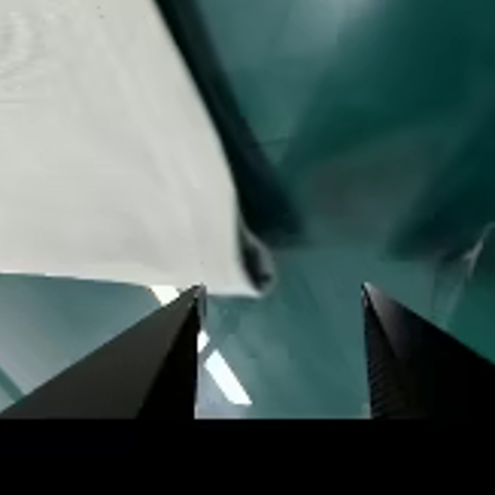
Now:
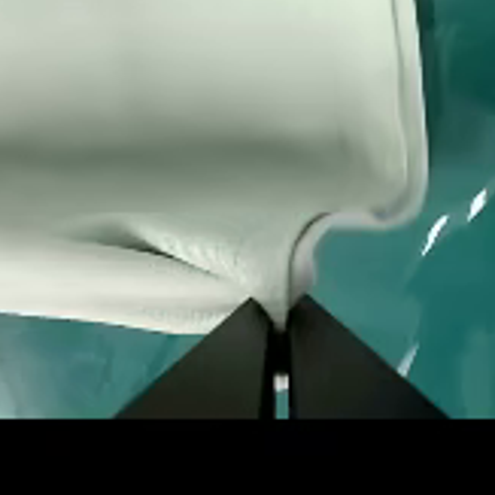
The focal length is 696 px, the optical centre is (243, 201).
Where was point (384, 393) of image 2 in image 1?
on the gripper
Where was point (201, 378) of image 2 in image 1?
on the gripper
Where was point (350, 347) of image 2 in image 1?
on the gripper
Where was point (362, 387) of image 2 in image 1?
on the gripper
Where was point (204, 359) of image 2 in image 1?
on the gripper
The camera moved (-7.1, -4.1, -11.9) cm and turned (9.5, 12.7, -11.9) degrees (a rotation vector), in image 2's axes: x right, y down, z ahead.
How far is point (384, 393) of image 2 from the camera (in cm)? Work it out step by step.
Same point in image 1: it moves with the camera, so can't triangulate
Depth by eye ~ 11.4 cm
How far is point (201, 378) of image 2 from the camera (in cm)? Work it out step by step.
Same point in image 1: it moves with the camera, so can't triangulate
Depth by eye ~ 11.5 cm
